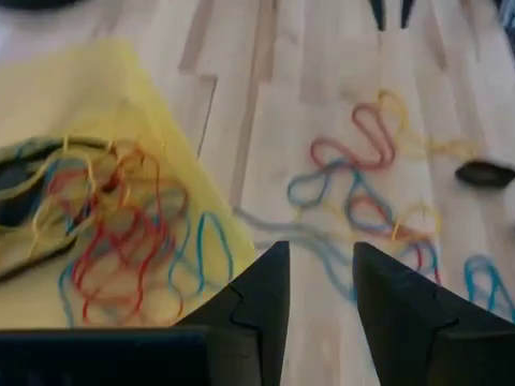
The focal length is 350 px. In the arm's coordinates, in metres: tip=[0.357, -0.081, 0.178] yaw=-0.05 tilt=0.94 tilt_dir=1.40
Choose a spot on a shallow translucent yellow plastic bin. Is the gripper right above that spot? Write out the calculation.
Shallow translucent yellow plastic bin: pixel (79, 92)
Spot straight below the gripper: (268, 350)
Gap right in the picture ≈ -0.194 m
Gap up in the picture ≈ 0.224 m
Picture right, in the arm's axes = (cos(yaw), sin(yaw)) = (cos(-0.05), sin(-0.05)) = (0.999, -0.050)
Picture up, in the arm's axes = (-sin(yaw), cos(yaw)) = (0.050, 0.999)
Move = gap right · picture right + gap up · picture up = -0.194 · (0.999, -0.050) + 0.224 · (0.050, 0.999) = (-0.183, 0.233) m
New position = tip + move = (0.357, -0.081) + (-0.183, 0.233) = (0.174, 0.152) m
Distance to move = √((-0.183)² + 0.233²) = 0.296 m
Lined up (within 0.02 m)? 0.296 ≥ 0.02, so no
